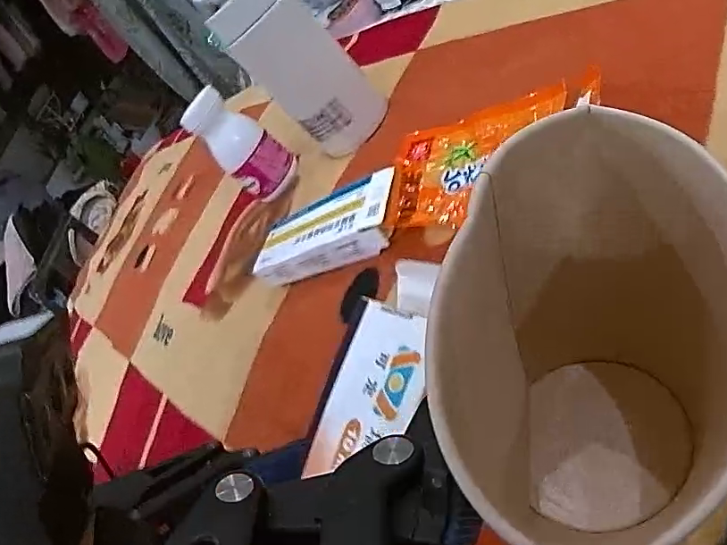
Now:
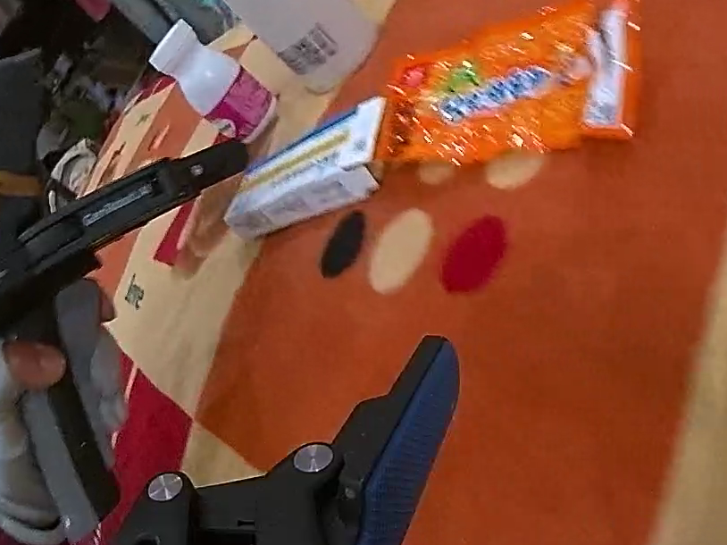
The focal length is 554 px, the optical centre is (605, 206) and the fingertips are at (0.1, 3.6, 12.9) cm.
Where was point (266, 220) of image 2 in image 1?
[291, 271]
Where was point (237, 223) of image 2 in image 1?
[265, 274]
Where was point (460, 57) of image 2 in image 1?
[458, 135]
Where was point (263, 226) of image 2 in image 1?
[289, 276]
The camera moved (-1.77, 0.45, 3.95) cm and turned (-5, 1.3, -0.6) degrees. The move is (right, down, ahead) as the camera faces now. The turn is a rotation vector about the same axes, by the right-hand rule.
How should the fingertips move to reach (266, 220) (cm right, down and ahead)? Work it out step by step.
Match in image 1: (291, 271)
Lens distortion: too large to triangulate
Depth by eye ≈ 26.1 cm
Right of the camera ≈ -18.5 cm
Down from the camera ≈ 0.7 cm
Offset = (right, down, depth) - fingertips = (-18.5, 0.7, 26.1) - (0.1, 3.6, 12.9) = (-18.6, -2.9, 13.2) cm
Would the fingertips close on that exact spot? no
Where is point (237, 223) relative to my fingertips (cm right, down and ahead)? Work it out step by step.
Match in image 1: (265, 274)
Lens distortion: too large to triangulate
Depth by eye ≈ 26.5 cm
Right of the camera ≈ -21.1 cm
Down from the camera ≈ 1.0 cm
Offset = (right, down, depth) - fingertips = (-21.1, 1.0, 26.5) - (0.1, 3.6, 12.9) = (-21.2, -2.6, 13.6) cm
Would the fingertips close on that exact spot? no
